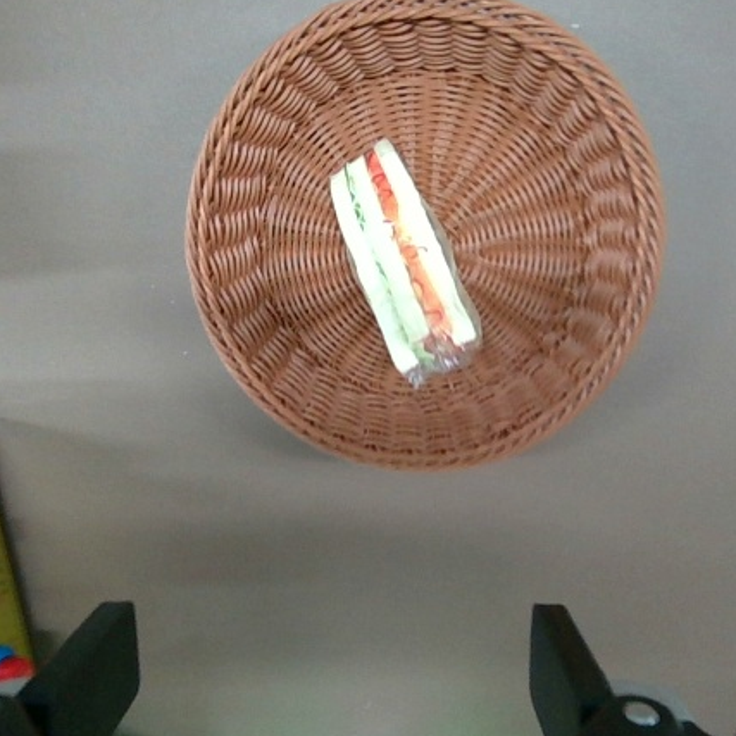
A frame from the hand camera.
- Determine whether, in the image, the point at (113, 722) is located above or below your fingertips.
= Below.
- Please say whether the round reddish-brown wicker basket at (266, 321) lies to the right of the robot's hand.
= Nope.
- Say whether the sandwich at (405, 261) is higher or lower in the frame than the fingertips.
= Higher.
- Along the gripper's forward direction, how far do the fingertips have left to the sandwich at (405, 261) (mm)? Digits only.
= 228
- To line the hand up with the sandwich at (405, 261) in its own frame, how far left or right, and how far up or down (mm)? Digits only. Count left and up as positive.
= -23, 93
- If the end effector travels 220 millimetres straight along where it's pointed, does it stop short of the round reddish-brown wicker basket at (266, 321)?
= Yep.
